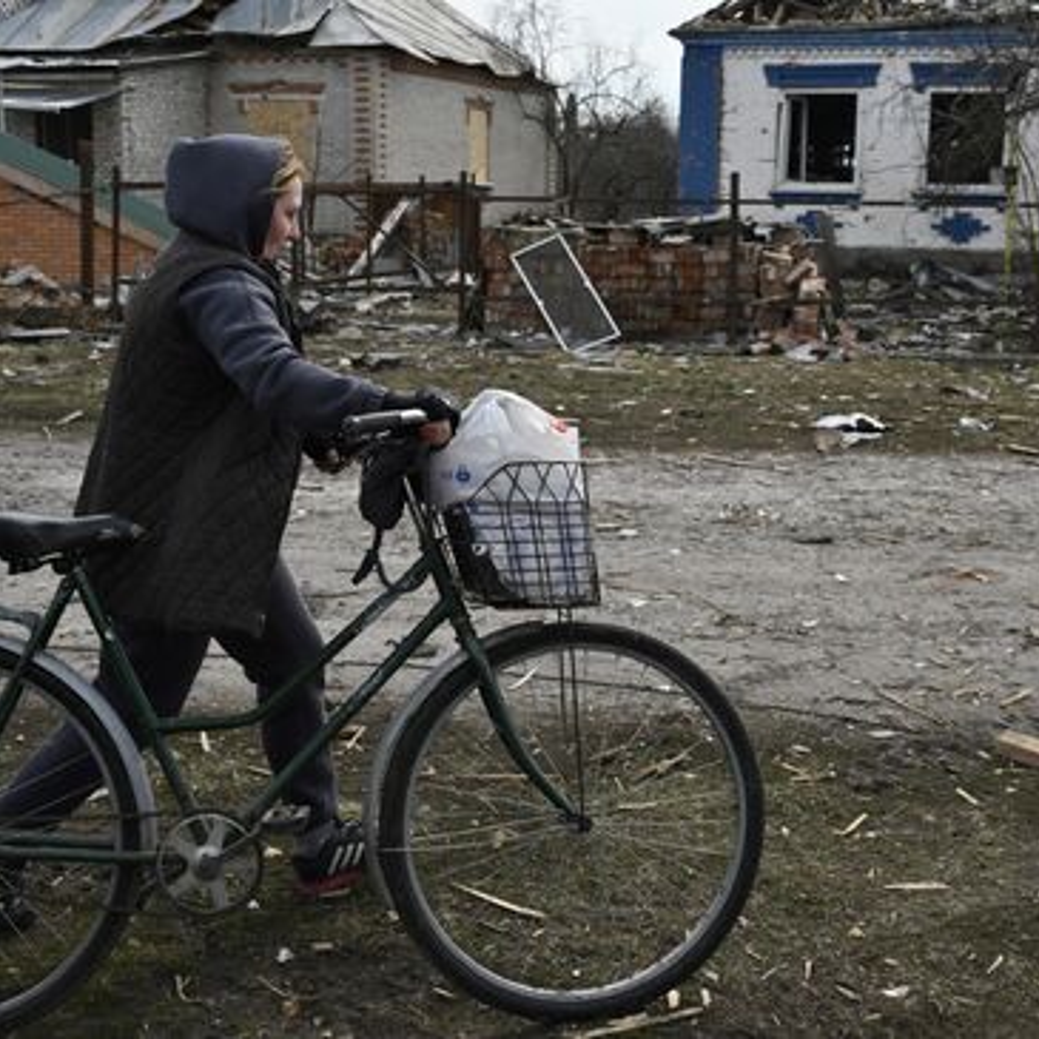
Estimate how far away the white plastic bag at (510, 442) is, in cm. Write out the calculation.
Endpoints: (429, 458), (582, 458)
Actual size ≈ 27.4 cm
Apparent size = 582 - 429 = 153 px
Focal length ≈ 1630 px
Distance = focal length · actual size / apparent size = 1630 · 27.4 / 153 = 291.9 cm
